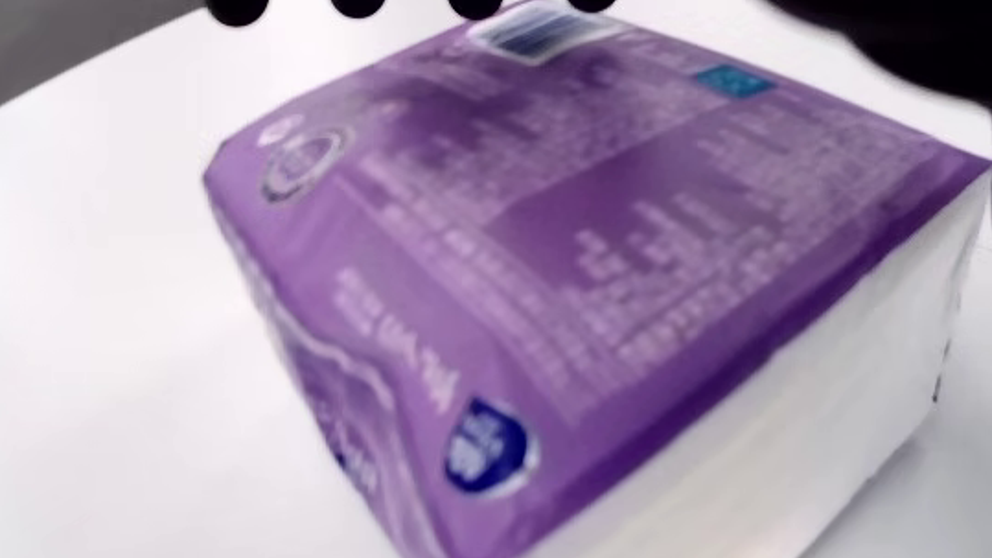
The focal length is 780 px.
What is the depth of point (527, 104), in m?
0.14
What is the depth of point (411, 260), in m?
0.11
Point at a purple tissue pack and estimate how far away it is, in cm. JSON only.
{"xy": [610, 313], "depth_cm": 9.1}
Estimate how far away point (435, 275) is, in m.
0.10
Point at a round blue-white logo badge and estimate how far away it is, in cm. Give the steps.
Location: (488, 446)
Opposite edges: (465, 493), (509, 414)
Size in pixels = sqrt((509 - 465)^2 + (493 - 414)^2) = 90 px
True size ≈ 1.0 cm
Depth = focal length * true size / size in pixels = 780 * 1.0 / 90 = 8.7 cm
